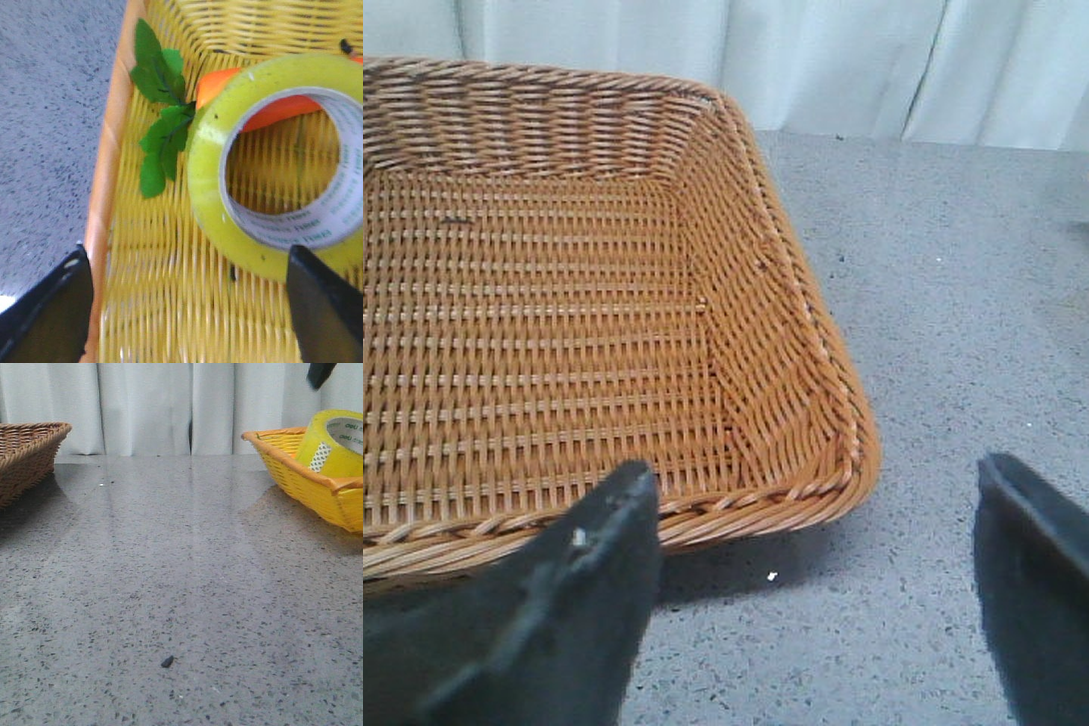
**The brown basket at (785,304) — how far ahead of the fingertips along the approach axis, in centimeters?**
21.3 centimetres

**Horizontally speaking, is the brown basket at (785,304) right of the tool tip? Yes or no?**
No

